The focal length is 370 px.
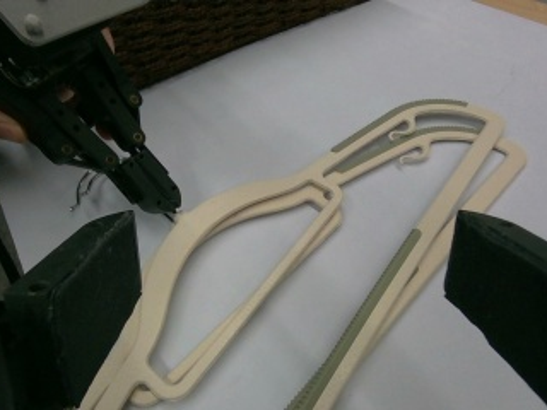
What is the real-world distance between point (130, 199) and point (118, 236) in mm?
145

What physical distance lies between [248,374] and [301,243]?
0.254 feet

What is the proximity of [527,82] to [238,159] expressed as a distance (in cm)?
25.2

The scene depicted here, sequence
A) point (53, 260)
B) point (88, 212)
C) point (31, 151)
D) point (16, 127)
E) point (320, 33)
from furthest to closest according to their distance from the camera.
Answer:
point (320, 33) > point (31, 151) > point (88, 212) > point (16, 127) > point (53, 260)

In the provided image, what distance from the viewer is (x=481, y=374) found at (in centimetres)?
17.5

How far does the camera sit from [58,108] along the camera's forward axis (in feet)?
0.607

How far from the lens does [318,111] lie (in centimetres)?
30.3

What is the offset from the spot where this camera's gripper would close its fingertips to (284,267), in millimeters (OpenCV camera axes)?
(2, 27, 97)

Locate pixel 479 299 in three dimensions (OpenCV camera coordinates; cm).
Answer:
(4.9, 2.2, 8.9)

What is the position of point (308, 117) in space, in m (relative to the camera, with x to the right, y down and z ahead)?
(0.028, -0.071, 0.299)

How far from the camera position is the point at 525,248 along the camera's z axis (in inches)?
3.04

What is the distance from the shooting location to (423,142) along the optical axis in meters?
0.271

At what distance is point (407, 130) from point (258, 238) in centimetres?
14.4

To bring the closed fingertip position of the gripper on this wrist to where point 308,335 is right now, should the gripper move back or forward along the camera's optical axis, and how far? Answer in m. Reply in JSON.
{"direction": "forward", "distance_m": 0.076}

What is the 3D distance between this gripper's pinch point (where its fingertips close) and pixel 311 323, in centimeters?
9.7

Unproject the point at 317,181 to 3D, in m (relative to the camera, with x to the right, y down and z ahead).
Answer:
(0.029, -0.015, 0.250)

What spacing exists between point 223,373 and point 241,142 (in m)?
0.166

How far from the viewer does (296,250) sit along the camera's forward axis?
0.707 feet

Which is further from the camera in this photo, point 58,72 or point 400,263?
point 400,263

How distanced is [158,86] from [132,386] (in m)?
0.256

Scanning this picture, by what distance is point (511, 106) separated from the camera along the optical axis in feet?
0.976

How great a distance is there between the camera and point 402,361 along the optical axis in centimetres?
18.0

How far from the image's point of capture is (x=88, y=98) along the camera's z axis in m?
0.206

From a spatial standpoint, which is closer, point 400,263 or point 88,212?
point 400,263

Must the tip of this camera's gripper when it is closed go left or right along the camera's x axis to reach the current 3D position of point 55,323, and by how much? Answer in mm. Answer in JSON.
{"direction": "left", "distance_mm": 40}

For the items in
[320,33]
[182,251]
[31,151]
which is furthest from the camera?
[320,33]

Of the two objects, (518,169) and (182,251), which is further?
(518,169)
